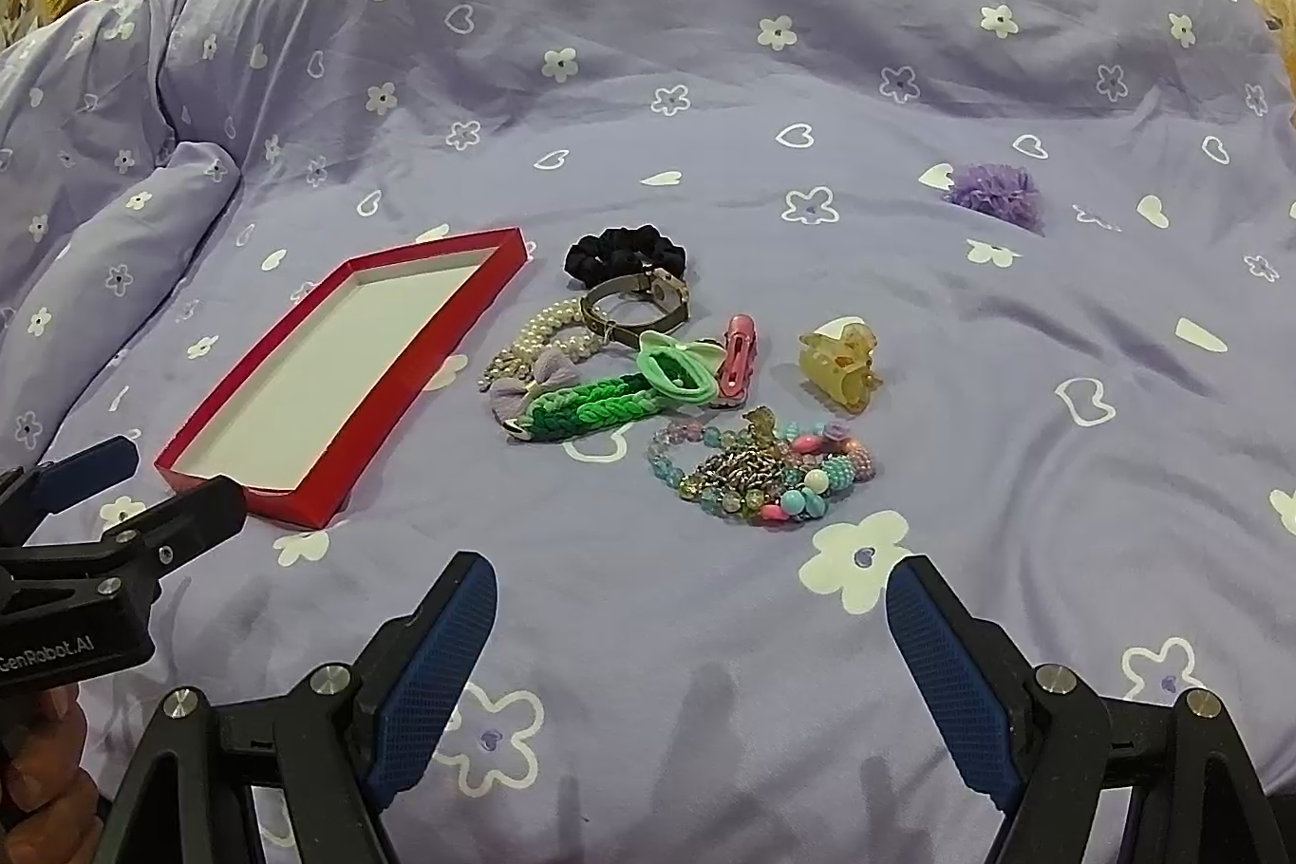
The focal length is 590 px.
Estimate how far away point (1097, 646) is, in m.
0.157
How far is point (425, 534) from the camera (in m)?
0.235
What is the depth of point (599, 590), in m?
0.207
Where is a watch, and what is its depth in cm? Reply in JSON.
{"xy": [646, 302], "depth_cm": 37.3}
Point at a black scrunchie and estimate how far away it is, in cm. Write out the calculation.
Pixel: (622, 253)
Opposite edges: (564, 263), (684, 250)
Apparent size = √((684 − 564)² + (263 − 250)²) = 121 px
Physical size ≈ 8.5 cm
Depth = focal length × physical size ÷ apparent size = 590 × 8.5 ÷ 121 = 41.4 cm
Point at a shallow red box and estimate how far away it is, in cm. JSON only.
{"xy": [313, 505], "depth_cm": 25.0}
